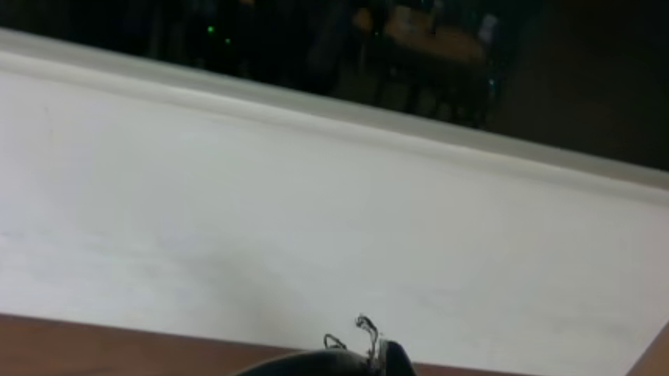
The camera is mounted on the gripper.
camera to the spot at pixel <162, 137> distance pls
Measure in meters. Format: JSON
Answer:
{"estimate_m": 0.561}
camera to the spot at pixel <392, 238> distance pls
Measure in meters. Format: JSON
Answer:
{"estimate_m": 0.645}
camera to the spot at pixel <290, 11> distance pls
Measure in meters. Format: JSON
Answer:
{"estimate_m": 0.663}
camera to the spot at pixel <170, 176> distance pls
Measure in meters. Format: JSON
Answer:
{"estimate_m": 0.586}
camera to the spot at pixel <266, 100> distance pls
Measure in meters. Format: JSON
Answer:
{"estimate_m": 0.561}
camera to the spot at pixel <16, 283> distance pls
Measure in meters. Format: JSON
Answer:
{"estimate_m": 0.660}
